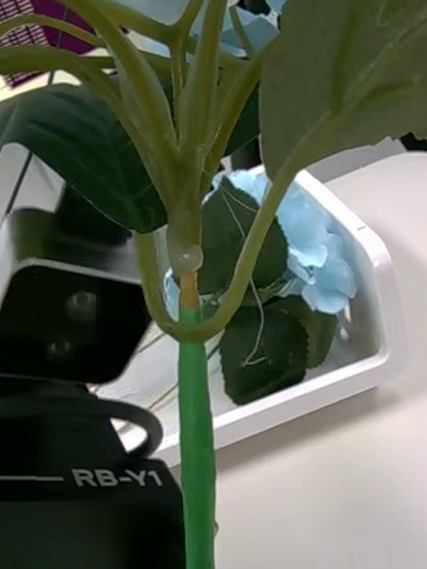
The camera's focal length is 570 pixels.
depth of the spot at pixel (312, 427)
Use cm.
46.0 cm.
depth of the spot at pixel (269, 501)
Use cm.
41.3 cm.
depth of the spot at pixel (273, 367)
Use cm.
47.0 cm.
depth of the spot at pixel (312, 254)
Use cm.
43.9 cm.
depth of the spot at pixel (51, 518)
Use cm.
14.7 cm.
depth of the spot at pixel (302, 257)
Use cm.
43.7 cm.
